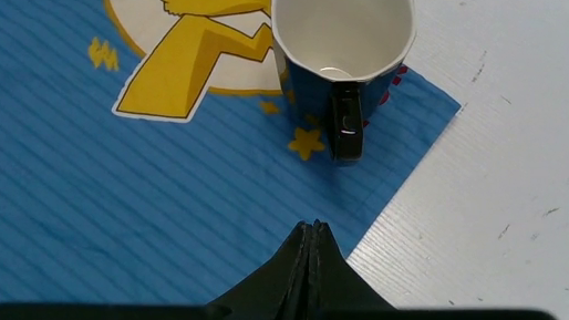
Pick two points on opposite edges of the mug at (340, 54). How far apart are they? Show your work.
True size ≈ 7.5 cm
Edges: (271, 23), (393, 78)
Apparent size = √((393 - 271)² + (78 - 23)²) = 134 px
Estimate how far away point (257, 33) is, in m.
0.36
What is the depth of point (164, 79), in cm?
34.4
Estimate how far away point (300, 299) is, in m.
0.09
